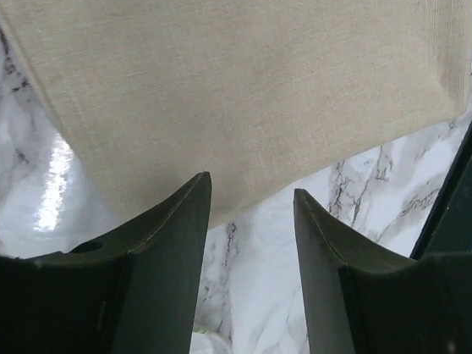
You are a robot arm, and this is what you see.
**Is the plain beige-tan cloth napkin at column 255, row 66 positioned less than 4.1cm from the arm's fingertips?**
No

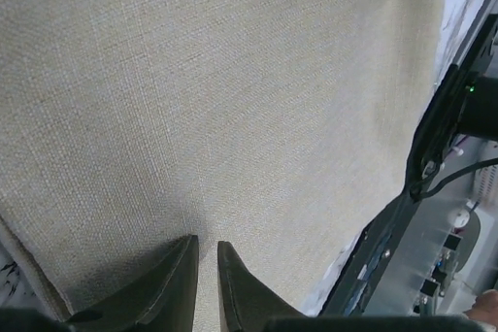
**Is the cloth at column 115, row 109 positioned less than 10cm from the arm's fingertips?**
Yes

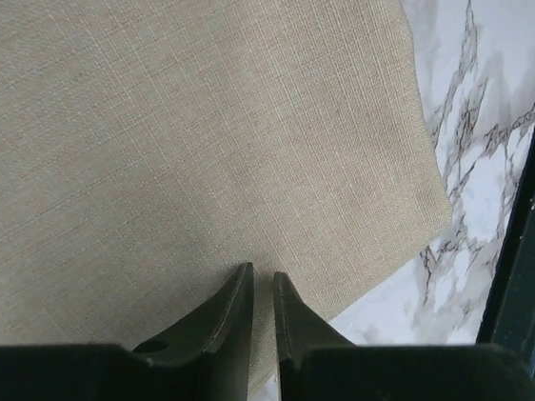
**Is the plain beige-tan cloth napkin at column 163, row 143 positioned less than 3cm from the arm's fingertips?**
No

